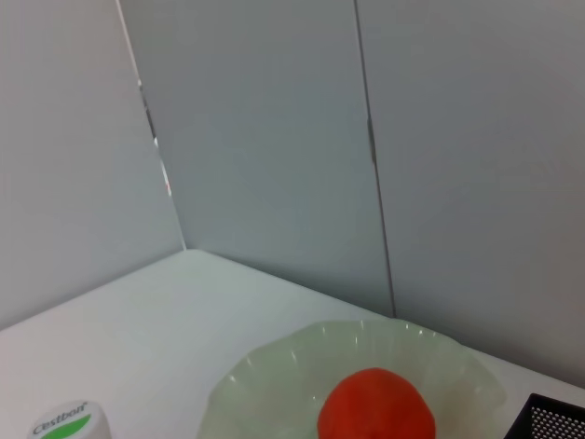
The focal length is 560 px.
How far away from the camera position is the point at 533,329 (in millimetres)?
513

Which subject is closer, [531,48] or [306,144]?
[531,48]

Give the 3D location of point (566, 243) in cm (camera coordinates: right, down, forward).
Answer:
(22.3, 2.0, 46.0)

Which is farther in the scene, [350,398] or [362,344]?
[362,344]

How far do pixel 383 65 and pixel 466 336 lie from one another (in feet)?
0.93

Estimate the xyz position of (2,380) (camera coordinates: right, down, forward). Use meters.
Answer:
(-0.317, 0.176, 0.625)

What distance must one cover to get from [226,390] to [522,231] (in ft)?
0.93

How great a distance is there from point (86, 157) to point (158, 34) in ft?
0.65

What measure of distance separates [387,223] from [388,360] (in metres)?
0.16

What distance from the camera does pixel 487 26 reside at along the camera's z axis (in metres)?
0.44

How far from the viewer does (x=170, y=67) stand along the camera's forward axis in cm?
76.9

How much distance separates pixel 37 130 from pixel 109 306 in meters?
0.25

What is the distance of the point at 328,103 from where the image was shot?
1.949 feet

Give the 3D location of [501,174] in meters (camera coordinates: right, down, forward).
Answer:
(0.177, -0.038, 0.480)

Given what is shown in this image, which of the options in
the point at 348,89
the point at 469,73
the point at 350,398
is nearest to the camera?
the point at 350,398

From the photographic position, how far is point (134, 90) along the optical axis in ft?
2.72

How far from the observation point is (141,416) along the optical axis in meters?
0.53

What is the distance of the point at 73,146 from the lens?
0.78 m

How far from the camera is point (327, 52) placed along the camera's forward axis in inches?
22.40

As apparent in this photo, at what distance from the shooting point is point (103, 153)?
81.0 cm

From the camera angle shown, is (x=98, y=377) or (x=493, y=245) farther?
(x=98, y=377)

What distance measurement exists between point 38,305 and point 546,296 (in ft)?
2.09

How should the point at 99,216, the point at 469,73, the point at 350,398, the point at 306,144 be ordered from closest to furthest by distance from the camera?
the point at 350,398, the point at 469,73, the point at 306,144, the point at 99,216
